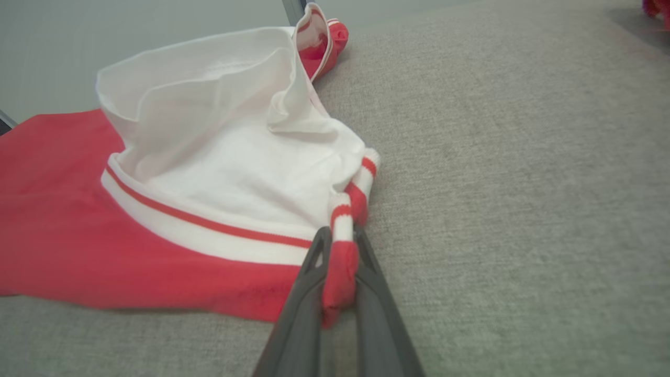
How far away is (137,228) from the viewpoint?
122 mm

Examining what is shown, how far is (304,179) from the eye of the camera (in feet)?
0.367

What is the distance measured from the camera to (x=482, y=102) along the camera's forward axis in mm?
131

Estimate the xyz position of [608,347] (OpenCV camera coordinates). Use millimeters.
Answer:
(73, 37, 64)

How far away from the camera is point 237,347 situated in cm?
8.9

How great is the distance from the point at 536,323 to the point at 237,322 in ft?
0.315

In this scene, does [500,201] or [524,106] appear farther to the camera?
[524,106]

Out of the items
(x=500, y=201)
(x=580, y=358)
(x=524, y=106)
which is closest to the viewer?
(x=580, y=358)

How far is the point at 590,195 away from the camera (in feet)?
0.289

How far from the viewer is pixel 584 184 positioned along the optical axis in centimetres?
9.1

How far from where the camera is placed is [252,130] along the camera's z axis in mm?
128

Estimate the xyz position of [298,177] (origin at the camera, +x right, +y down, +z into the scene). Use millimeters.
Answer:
(-16, -14, 113)

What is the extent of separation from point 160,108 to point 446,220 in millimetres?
135

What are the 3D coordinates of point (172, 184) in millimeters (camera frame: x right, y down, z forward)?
(-80, -12, 128)

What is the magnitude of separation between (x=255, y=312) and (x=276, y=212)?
4.0 centimetres

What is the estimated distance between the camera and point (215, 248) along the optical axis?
10.7cm

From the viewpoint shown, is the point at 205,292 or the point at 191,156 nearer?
the point at 205,292

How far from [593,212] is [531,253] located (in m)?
0.028

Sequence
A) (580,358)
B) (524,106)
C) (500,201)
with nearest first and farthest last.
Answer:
(580,358)
(500,201)
(524,106)

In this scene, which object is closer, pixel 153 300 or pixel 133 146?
pixel 153 300

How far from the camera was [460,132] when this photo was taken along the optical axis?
12.1 centimetres

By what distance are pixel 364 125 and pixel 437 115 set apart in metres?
0.038

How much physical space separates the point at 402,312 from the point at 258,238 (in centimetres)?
6.1
